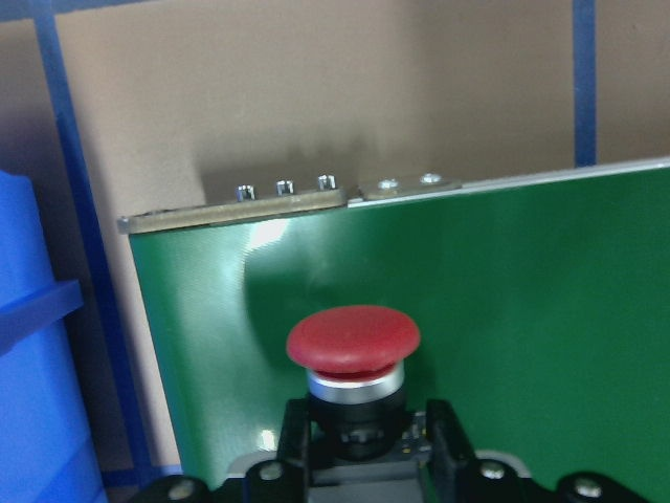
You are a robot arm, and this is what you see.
measured depth of the spot at pixel x=345, y=399: 5.2in.
the spot at pixel x=485, y=227 distance from lens: 6.5in.
distance from camera to the spot at pixel x=183, y=419: 7.1in.
the spot at pixel x=361, y=118 or the spot at pixel x=567, y=188 farther away: The spot at pixel x=361, y=118.
measured depth of the spot at pixel x=238, y=178: 9.1in.
camera depth of the spot at pixel x=560, y=100: 8.7in.
estimated 3D distance, the spot at pixel x=238, y=178 to the spot at pixel x=183, y=419: 4.3in.
